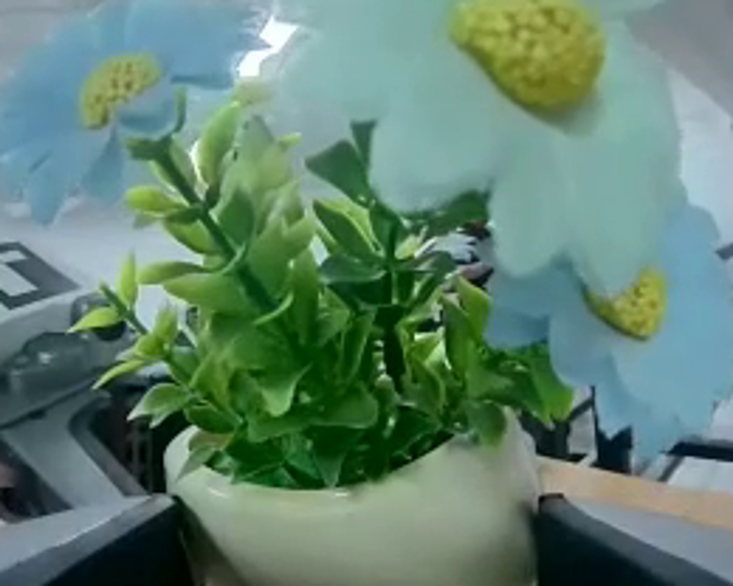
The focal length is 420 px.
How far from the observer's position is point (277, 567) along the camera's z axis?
0.233 ft

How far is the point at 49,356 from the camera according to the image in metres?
0.156

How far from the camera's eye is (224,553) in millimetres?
76

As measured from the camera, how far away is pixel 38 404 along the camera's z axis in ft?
0.469

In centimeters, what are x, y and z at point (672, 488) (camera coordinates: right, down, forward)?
(50.0, 32.0, 57.6)

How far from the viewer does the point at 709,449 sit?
618 mm

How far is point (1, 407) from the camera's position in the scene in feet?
0.441

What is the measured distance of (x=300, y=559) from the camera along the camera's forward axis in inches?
2.76

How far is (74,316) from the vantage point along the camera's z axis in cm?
18.1

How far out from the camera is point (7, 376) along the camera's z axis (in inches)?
5.91
